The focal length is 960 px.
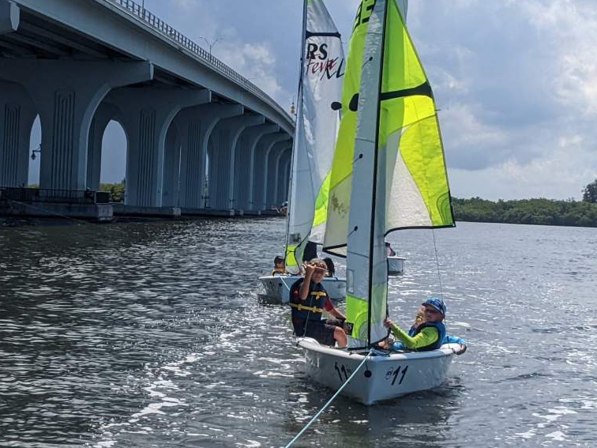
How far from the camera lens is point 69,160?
7140 cm

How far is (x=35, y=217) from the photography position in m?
67.8

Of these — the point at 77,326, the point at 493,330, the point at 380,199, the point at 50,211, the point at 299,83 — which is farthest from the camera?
the point at 50,211

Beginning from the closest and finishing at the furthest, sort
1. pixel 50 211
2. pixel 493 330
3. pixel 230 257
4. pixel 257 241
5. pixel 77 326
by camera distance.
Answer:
pixel 77 326
pixel 493 330
pixel 230 257
pixel 257 241
pixel 50 211

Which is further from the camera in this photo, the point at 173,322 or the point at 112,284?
the point at 112,284

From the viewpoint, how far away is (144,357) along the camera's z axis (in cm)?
1637

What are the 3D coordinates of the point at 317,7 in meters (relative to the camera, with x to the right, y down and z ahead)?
(0.60, -6.73, 29.73)

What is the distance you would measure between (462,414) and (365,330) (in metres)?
1.82

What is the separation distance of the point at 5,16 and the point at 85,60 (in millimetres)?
23782

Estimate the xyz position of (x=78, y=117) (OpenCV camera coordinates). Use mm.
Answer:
(-16430, -7962, 70733)

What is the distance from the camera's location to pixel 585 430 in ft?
45.1

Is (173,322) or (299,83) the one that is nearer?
(173,322)

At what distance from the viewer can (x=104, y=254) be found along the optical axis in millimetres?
38737

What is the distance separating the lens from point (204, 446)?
1113 cm

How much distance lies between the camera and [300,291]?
17.5m

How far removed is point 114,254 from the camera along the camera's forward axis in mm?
39100

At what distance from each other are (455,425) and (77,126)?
200 ft

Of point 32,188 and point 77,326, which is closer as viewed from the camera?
point 77,326

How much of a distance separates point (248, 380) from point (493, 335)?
9.39 metres

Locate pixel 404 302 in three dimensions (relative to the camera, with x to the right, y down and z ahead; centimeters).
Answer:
(313, 231, 2867)

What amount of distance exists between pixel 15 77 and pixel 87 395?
209 feet

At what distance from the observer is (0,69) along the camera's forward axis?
71.9 meters

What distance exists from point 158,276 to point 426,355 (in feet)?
57.3
